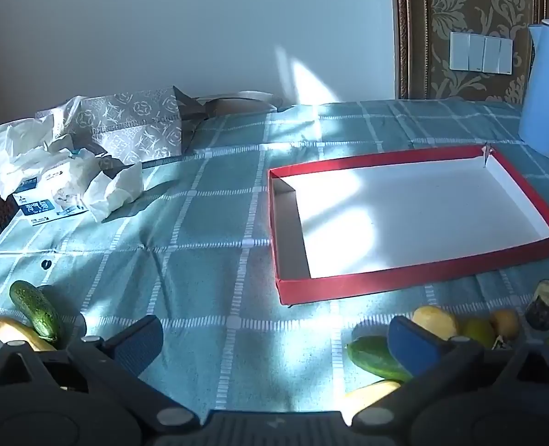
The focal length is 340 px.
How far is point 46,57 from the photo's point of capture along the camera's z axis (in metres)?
0.70

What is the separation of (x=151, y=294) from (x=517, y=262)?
38.1cm

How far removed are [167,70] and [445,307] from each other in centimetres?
77.8

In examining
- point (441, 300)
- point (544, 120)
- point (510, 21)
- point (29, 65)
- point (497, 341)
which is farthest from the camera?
point (29, 65)

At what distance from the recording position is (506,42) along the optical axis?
57.5 cm

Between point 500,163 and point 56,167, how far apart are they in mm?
638

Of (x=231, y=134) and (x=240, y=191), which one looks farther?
(x=231, y=134)

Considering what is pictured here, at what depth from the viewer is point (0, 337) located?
0.27 meters

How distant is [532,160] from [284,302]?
1.529 ft

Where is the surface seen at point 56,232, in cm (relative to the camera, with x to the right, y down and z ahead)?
(-32.9, 1.2, 44.4)

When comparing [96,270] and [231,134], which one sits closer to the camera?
[96,270]

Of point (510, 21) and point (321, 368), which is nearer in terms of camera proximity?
point (321, 368)

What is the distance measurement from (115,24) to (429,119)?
2.434 ft

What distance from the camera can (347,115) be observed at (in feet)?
1.96

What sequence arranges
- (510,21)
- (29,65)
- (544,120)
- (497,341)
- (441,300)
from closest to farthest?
(497,341) → (441,300) → (544,120) → (510,21) → (29,65)

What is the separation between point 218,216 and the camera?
1.365 feet

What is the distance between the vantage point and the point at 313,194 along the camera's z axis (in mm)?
420

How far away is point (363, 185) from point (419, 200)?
0.241 ft

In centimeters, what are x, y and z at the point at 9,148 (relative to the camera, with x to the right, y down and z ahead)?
(-42.2, -12.3, 41.7)

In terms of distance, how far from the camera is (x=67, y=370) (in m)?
0.08

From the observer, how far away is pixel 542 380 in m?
0.06

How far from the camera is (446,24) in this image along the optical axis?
58.1cm

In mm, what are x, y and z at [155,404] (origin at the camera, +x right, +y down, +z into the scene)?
(-25, 38, 62)
